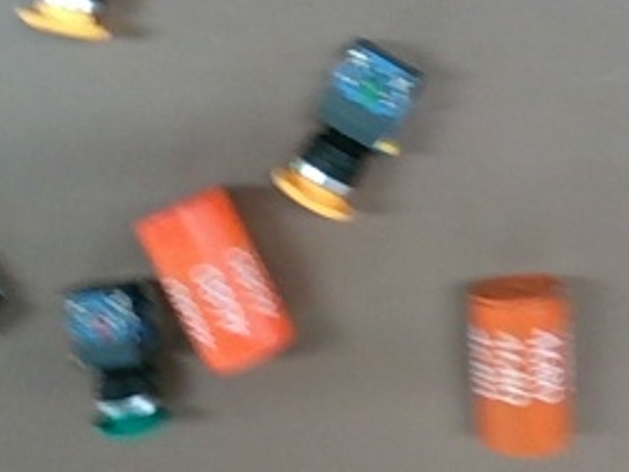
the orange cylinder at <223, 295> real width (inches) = 1.9
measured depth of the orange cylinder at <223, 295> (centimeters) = 45.7
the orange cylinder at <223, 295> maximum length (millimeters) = 83
